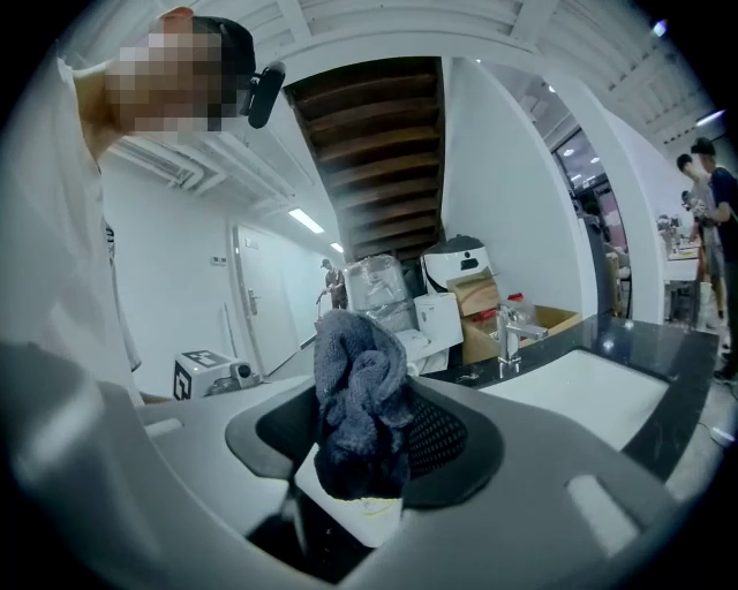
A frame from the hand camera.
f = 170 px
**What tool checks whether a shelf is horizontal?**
A spirit level

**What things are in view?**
Cloth, gripper, sink, faucet, stairs, boxes, door, people

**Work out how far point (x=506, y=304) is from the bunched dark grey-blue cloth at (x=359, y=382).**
The 3D distance between point (x=506, y=304) and the bunched dark grey-blue cloth at (x=359, y=382) comes to 0.48 m.

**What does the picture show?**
A fisheye view of a gripper holding a bunched dark cloth beside a sink, with a staircase, boxes and people in the background.

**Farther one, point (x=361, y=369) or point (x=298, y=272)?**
From the camera's viewpoint, the farther of point (x=361, y=369) and point (x=298, y=272) is point (x=298, y=272).

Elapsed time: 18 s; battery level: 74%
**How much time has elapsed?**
18 seconds have elapsed.

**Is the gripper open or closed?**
Closed on a cloth

